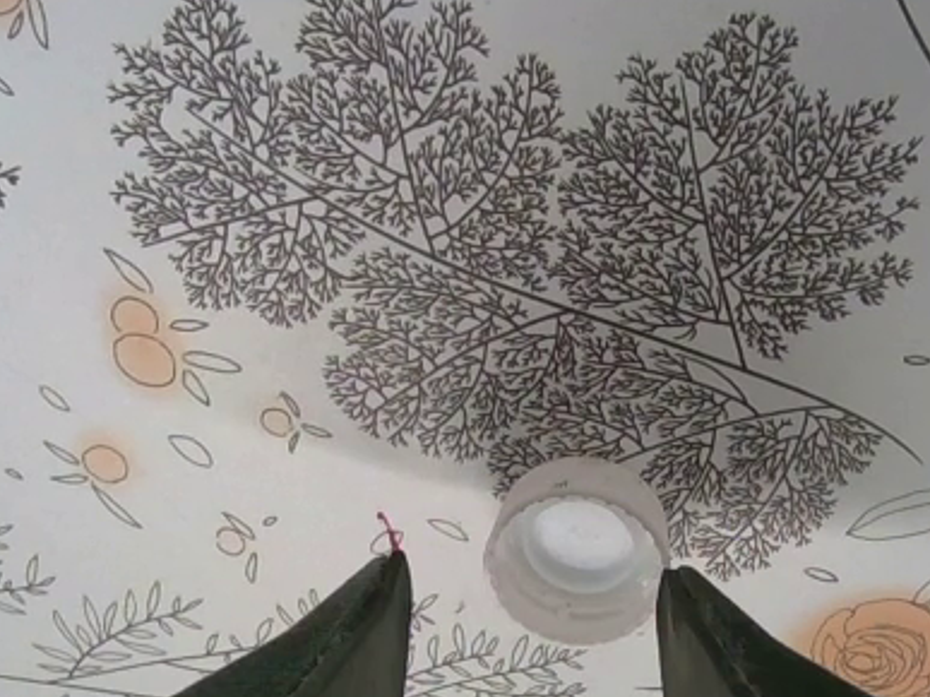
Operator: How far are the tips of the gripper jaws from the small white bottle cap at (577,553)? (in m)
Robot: 0.009
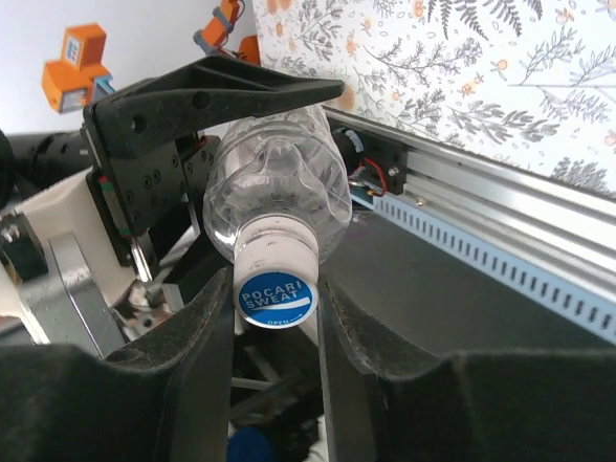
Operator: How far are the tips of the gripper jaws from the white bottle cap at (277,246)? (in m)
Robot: 0.021
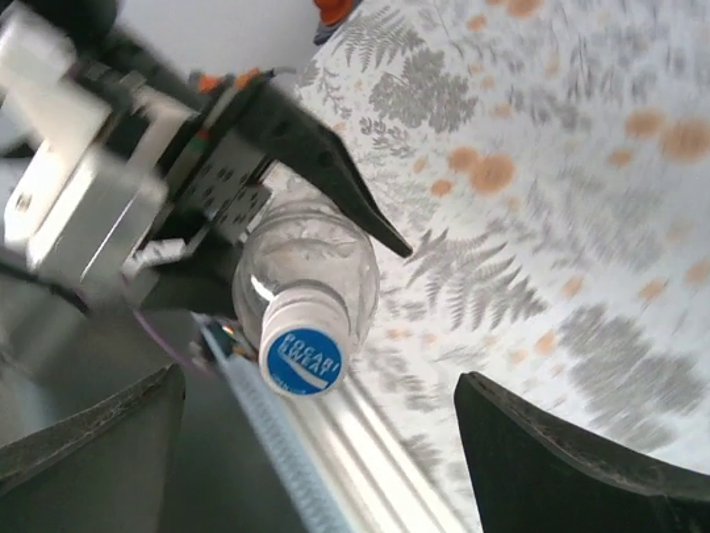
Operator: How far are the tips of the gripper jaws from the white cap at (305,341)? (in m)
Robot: 0.020
